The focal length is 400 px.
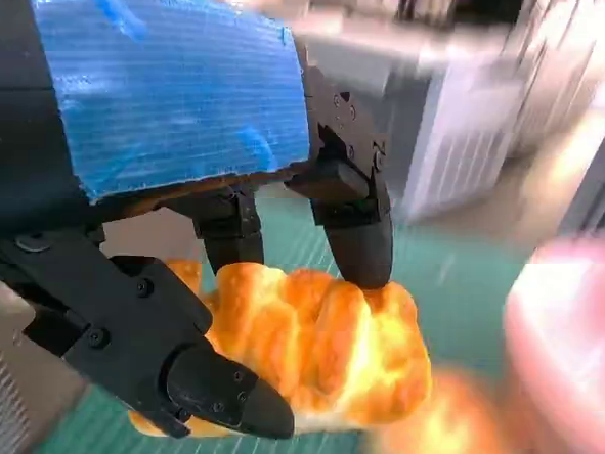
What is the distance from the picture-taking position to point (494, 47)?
1.380 m

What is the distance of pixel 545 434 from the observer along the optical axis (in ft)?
0.658

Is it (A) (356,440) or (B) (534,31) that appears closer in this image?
(A) (356,440)

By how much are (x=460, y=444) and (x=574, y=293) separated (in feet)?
0.468

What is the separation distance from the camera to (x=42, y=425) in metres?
0.242

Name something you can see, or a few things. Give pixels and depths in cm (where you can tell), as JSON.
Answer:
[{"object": "roll", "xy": [308, 348]}, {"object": "bowl", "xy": [585, 355], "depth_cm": 29.4}]

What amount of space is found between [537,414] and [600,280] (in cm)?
13.7

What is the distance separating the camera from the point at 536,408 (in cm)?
20.1

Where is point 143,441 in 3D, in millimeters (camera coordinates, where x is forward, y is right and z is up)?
(250, -100, -136)

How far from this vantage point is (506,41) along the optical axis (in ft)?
4.725

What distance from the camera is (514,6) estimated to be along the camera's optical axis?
1.445 meters

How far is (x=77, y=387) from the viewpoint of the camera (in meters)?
0.262

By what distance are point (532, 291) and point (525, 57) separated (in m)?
1.656

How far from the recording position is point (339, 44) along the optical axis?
129.1 cm

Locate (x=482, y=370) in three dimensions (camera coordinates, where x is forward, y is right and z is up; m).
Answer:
(0.312, 0.143, -0.114)

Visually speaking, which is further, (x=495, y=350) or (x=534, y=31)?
(x=534, y=31)

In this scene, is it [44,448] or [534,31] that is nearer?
[44,448]

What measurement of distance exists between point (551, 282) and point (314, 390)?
22.4cm
